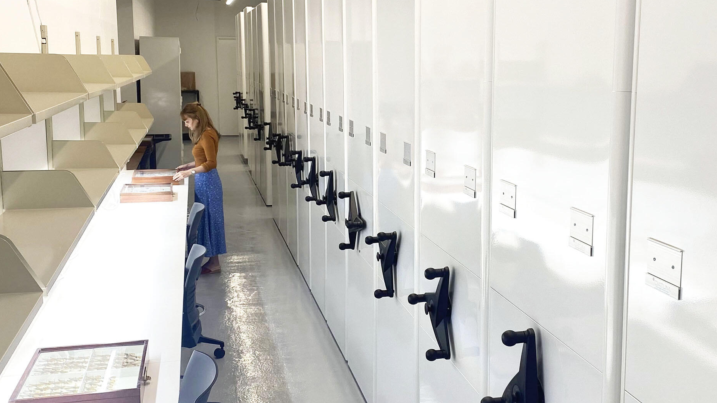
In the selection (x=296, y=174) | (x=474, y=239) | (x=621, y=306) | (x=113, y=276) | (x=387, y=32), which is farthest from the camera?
(x=296, y=174)

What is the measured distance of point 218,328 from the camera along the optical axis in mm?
4753

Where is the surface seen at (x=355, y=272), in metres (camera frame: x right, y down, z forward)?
(-0.02, 0.39, 3.71)

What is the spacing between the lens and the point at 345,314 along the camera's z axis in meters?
4.05

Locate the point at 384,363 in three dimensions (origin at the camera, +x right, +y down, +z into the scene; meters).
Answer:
(0.12, 0.75, 3.15)

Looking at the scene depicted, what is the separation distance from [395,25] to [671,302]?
179cm

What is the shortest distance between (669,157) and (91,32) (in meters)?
4.50

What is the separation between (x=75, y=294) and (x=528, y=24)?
2495 millimetres

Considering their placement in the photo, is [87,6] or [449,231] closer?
[449,231]

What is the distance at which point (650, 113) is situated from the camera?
1172 mm

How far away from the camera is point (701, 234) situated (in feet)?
3.50

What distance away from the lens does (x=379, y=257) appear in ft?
9.35

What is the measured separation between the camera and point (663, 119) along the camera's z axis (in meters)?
1.14

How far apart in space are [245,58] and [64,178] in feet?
27.4

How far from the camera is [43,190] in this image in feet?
7.73

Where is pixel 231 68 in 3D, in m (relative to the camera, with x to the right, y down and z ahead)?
(-2.91, -3.06, 15.64)

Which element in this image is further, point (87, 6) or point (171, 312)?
point (87, 6)

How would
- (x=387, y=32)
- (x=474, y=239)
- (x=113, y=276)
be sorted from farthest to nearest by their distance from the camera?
(x=113, y=276), (x=387, y=32), (x=474, y=239)

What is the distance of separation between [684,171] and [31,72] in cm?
197

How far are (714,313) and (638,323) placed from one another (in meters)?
0.20

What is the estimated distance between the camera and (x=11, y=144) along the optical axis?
2693 mm

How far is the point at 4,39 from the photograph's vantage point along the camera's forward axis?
2.64 metres

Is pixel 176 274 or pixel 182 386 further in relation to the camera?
pixel 176 274
